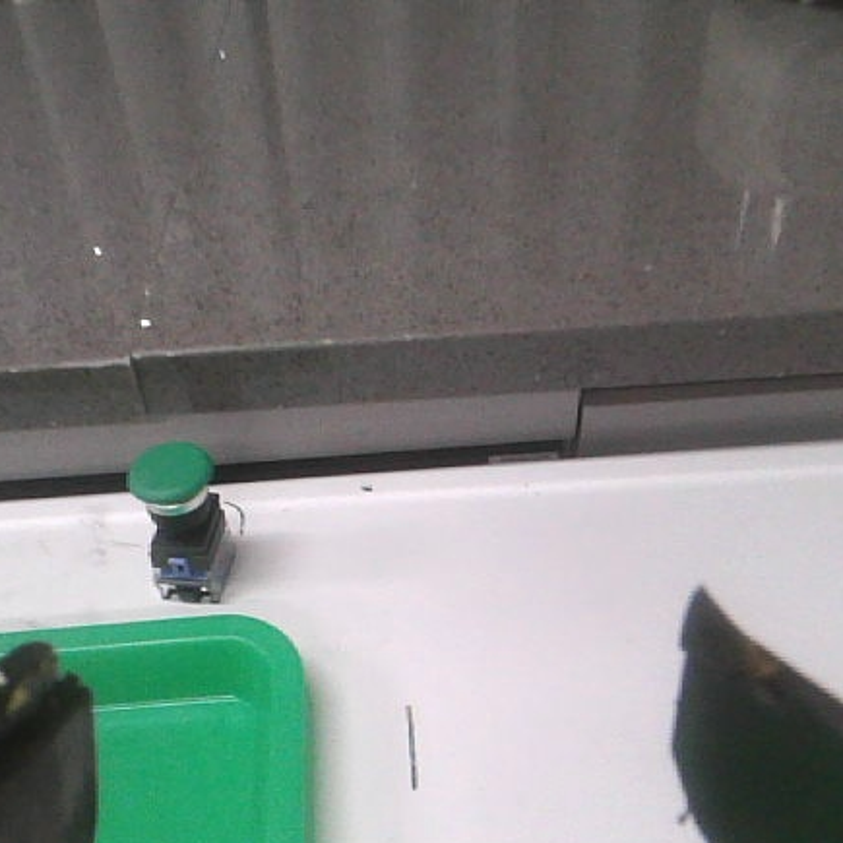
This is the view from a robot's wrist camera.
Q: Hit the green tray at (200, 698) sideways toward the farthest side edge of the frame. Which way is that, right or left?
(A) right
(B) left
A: (A)
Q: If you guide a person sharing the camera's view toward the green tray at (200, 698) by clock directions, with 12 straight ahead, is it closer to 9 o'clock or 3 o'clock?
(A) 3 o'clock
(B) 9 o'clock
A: (B)
